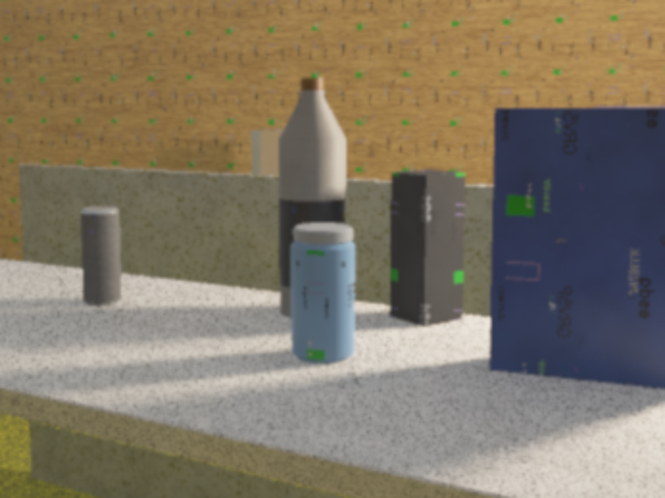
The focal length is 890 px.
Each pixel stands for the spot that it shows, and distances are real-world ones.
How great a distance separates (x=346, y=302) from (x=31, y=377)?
0.340 meters

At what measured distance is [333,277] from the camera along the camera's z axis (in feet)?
3.137

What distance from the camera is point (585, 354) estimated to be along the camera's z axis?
3.041 ft

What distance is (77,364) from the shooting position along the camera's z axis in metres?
0.963

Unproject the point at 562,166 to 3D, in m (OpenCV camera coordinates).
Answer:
(0.228, -0.083, 0.903)

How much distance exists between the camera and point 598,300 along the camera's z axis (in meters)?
0.914

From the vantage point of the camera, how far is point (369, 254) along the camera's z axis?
163.3 cm

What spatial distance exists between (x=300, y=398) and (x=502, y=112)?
13.81 inches

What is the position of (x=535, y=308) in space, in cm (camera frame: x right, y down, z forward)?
(20.7, 6.0, 93.5)

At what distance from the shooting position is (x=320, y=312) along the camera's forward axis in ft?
3.152

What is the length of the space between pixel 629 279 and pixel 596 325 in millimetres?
57

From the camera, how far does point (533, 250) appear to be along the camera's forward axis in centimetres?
92.6

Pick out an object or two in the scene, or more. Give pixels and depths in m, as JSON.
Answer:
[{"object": "can", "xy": [100, 256], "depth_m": 1.211}, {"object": "box", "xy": [600, 243], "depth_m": 0.904}, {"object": "jar", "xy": [323, 293], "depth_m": 0.957}]

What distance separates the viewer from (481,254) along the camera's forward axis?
154.1 centimetres
